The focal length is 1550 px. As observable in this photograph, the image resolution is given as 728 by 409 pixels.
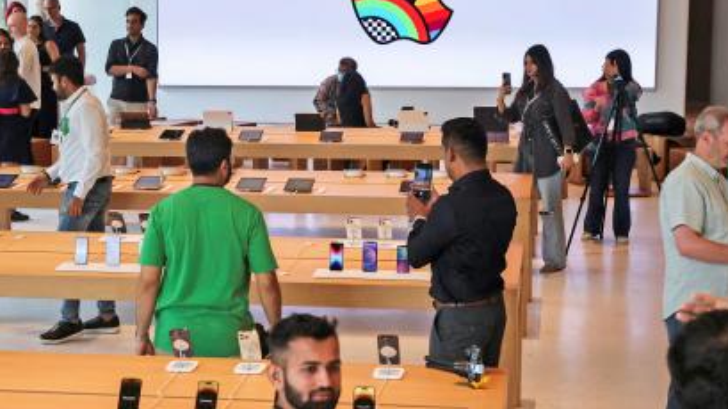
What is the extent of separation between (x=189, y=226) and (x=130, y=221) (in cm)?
450

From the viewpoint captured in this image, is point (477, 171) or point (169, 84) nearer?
point (477, 171)

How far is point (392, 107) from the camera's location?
1769 cm

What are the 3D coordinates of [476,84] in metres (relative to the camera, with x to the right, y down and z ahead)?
(1.26, -1.36, 17.73)

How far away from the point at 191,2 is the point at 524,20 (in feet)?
12.5

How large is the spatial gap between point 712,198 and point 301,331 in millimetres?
3051

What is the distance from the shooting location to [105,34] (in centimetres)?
1882

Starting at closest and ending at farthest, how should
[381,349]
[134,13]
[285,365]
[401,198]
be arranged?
[285,365] < [381,349] < [401,198] < [134,13]

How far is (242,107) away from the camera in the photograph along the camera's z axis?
59.5 ft

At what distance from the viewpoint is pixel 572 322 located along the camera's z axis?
29.9ft

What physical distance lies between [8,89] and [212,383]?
6.94 metres

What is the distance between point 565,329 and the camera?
8.96m

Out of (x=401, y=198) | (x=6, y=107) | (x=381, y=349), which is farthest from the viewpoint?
(x=6, y=107)

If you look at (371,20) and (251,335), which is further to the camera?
(371,20)

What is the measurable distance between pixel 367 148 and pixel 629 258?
2025 mm

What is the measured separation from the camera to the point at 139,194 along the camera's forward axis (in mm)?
9113

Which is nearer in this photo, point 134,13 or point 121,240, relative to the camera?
point 121,240

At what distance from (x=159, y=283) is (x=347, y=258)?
5.72 ft

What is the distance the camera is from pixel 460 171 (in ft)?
18.5

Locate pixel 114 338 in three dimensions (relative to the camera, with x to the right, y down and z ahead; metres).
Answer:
(-1.39, 0.75, 8.58)

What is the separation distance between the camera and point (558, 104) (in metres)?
9.89

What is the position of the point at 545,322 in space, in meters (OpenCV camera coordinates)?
(1.05, 0.69, 9.11)

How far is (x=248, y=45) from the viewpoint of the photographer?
59.0 feet
